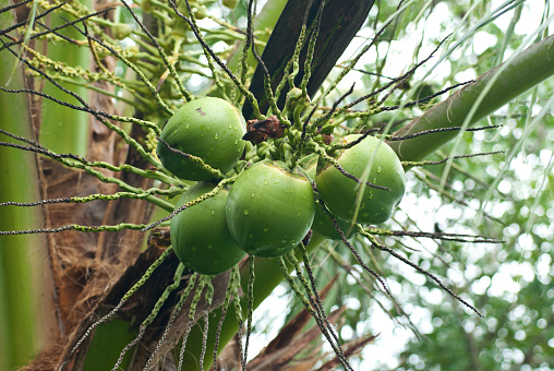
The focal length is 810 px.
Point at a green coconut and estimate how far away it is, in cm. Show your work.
Pixel: (269, 208)
Edge pixels: (256, 255), (282, 163)
Apparent span = √((282 − 256)² + (255 − 163)²) = 96 px
Actual span ≈ 19.5 cm
Distance = focal length × actual span ÷ apparent span = 810 × 19.5 ÷ 96 = 164.5 cm
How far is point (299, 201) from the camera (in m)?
1.653
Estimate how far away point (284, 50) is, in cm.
208.3
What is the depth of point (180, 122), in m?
1.727
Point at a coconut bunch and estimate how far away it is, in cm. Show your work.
Pixel: (271, 180)
Edge pixels: (166, 169), (404, 176)
Apparent span = √((404 − 166)² + (176 − 169)²) = 238 px
Actual span ≈ 50.2 cm
Distance = focal length × actual span ÷ apparent span = 810 × 50.2 ÷ 238 = 170.8 cm
